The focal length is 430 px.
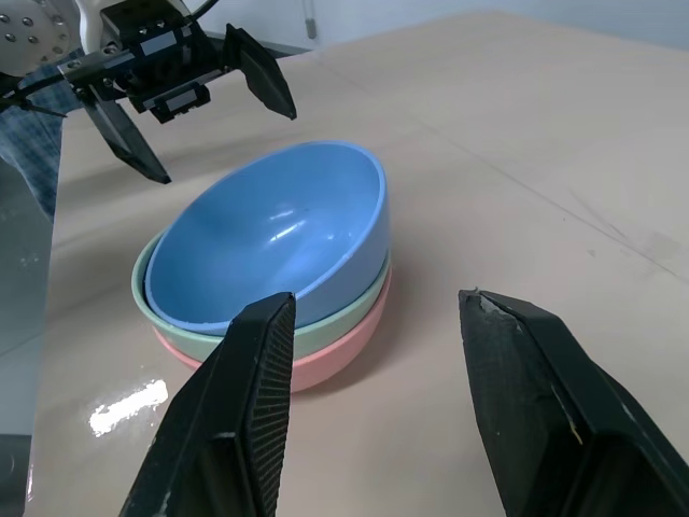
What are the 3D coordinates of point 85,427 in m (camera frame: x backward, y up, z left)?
(-0.243, -0.098, 0.147)

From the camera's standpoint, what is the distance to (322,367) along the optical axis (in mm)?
199

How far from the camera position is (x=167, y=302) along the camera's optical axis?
0.714 ft

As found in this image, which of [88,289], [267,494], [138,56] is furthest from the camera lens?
[88,289]

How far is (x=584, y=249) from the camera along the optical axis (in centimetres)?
30.2

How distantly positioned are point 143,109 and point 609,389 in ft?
0.880

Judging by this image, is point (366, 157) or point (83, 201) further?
point (83, 201)

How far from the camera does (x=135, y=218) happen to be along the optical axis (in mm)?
409

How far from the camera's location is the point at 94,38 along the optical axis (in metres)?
0.239

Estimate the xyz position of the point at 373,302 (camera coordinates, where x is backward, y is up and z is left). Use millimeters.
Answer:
(-205, -21, -16)

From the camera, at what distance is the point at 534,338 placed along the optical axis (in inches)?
2.73

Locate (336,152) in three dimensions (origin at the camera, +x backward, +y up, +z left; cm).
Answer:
(-25.8, 6.4, 0.2)

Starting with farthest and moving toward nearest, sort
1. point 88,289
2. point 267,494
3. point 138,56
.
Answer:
point 88,289, point 138,56, point 267,494

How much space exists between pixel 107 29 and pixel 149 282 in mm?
145

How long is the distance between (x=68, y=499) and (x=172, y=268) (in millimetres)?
126

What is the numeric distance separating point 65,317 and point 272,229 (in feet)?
0.575

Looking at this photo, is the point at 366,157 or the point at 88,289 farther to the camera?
the point at 88,289

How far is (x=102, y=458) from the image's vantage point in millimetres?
228

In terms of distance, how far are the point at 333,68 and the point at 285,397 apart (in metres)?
0.673

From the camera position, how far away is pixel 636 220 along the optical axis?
1.053 ft

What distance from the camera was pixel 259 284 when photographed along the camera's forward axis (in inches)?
10.51

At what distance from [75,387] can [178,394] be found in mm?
251

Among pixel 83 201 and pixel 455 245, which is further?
pixel 83 201
